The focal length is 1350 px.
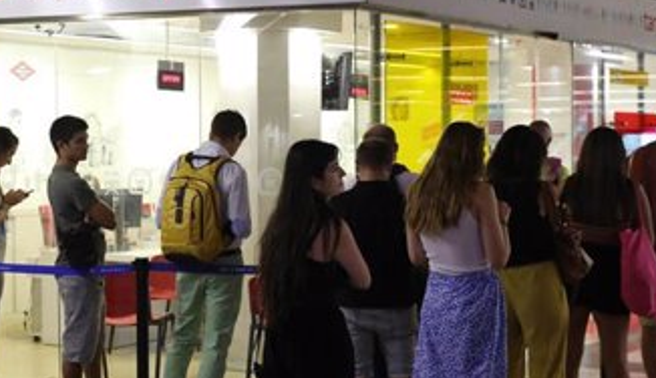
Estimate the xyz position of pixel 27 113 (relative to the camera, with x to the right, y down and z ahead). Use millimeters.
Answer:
(-2228, -560, 9946)

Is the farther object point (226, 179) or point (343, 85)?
point (343, 85)

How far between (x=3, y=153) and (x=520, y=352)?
340 cm

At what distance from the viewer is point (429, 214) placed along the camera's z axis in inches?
206

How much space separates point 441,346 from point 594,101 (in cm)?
617

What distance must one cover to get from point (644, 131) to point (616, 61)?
108 cm

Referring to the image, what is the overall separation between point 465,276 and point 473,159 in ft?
1.49

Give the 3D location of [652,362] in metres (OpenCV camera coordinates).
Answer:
(1.75, 0.94, 7.36)

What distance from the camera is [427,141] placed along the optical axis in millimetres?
9291

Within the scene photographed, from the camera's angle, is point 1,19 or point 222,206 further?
point 1,19

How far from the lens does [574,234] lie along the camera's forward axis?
5780 mm

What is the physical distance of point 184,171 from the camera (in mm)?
6834

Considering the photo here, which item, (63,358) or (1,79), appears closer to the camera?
(63,358)

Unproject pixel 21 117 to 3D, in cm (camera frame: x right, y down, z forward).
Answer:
(-227, -53, 995)

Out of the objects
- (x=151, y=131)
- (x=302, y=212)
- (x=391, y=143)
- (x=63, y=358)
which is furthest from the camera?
(x=151, y=131)

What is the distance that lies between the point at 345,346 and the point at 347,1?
131 inches

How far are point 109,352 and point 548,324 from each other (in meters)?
4.66

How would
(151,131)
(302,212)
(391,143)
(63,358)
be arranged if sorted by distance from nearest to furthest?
(302,212), (391,143), (63,358), (151,131)

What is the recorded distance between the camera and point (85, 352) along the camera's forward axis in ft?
23.9

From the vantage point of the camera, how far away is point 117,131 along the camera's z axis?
937 cm

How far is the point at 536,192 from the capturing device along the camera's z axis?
5.74 meters

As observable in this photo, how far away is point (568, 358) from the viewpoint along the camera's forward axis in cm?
673

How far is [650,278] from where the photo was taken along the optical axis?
21.0 feet
